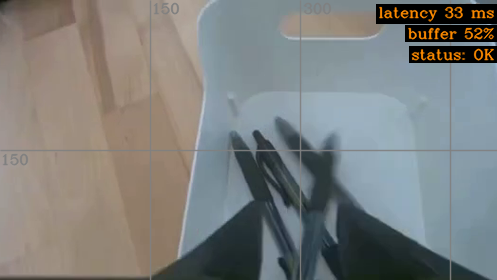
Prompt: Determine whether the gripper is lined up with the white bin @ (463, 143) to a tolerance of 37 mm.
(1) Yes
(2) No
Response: (2)

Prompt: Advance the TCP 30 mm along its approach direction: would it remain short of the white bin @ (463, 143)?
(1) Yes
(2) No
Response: (1)

